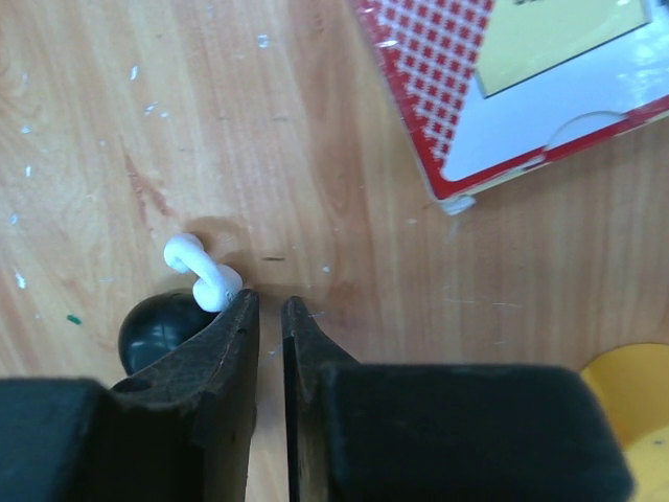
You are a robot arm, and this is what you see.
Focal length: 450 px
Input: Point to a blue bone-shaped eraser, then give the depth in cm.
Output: Not found
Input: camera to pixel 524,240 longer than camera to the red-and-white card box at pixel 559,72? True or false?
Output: True
